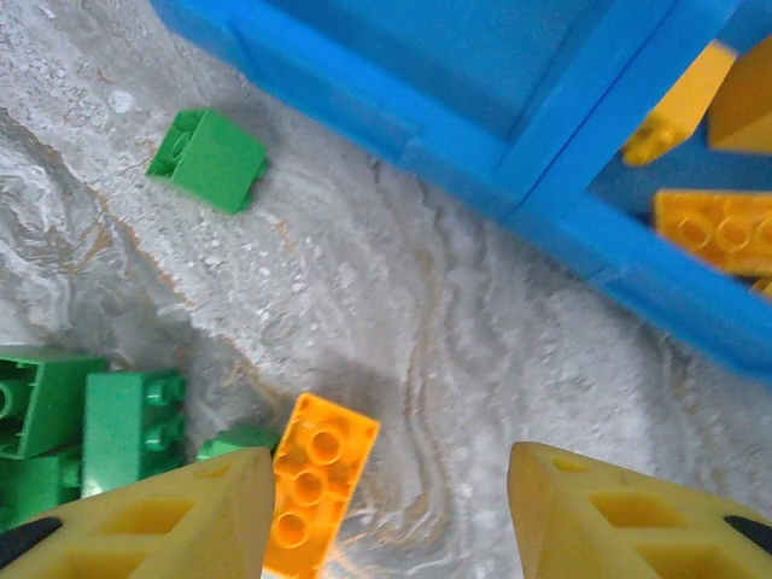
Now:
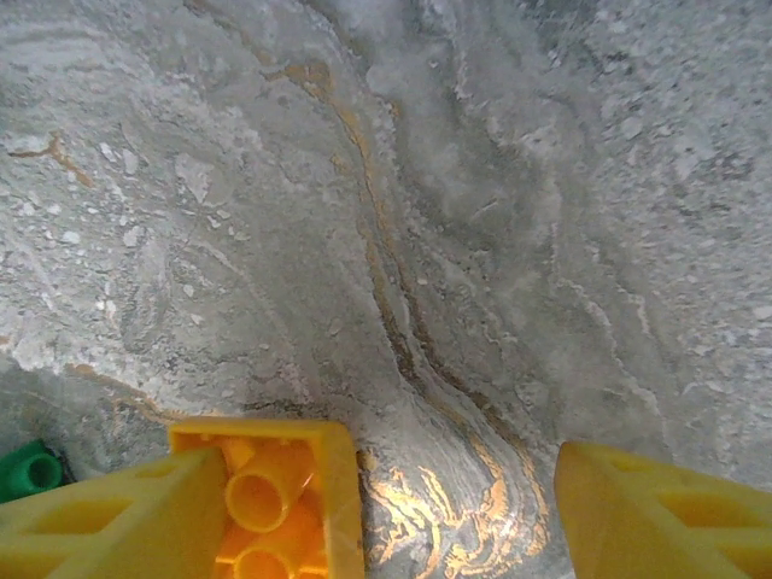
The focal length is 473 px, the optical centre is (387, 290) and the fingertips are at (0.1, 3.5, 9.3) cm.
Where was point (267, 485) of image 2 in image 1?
[333, 440]
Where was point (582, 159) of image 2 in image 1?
[524, 352]
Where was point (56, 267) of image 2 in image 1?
[246, 281]
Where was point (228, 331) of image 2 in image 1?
[323, 356]
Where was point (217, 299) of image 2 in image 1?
[326, 338]
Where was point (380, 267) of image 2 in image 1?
[415, 359]
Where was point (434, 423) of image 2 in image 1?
[408, 449]
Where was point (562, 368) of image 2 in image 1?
[479, 445]
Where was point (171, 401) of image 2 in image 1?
[271, 379]
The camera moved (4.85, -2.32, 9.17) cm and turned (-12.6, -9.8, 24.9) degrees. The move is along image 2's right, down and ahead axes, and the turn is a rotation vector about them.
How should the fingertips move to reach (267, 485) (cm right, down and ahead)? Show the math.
Same point in image 1: (333, 440)
Lens distortion: small
Without the rotation = (333, 440) rotated by (12.6, 9.8, -24.9) degrees = (456, 326)
Disparity in x = 456 − 267 = 189 px
Pixels from centre = 456 − 387 = 69 px
Depth = (focal length × move right − pixels from centre × move ahead) / disparity = (473 × 4.85 − 69 × 9.17) / 189 = (2294.05 − 632.73) / 189 = 1661.32 / 189 = 8.8 cm
Right of the camera = (x − centre x) × depth / focal length = (267 − 387) × 8.8 / 473 = -2.2 cm
Down from the camera = (y − centre y) × depth / focal length = (485 − 290) × 8.8 / 473 = 3.6 cm
Offset = (right, down, depth) − fingertips = (-2.2, 3.6, 8.8) − (0.1, 3.5, 9.3) = (-2.3, 0.1, -0.5) cm
If I closed now, would that point be between the fingertips? maybe
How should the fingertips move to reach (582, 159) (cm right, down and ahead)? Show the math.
Same point in image 1: (524, 352)
Lens distortion: small
Without the rotation = (524, 352) rotated by (12.6, 9.8, -24.9) degrees = (608, 164)
Disparity in x = 608 − 582 = 26 px
Pixels from centre = 608 − 387 = 221 px
Depth = (focal length × move right − pixels from centre × move ahead) / disparity = (473 × 4.85 − 221 × 9.17) / 26 = (2294.05 − 2026.57) / 26 = 267.48 / 26 = 10.3 cm
Right of the camera = (x − centre x) × depth / focal length = (582 − 387) × 10.3 / 473 = 4.2 cm
Down from the camera = (y − centre y) × depth / focal length = (159 − 290) × 10.3 / 473 = -2.9 cm
Offset = (right, down, depth) − fingertips = (4.2, -2.9, 10.3) − (0.1, 3.5, 9.3) = (4.1, -6.4, 1.0) cm
If I closed now, would that point be between the fingertips? no
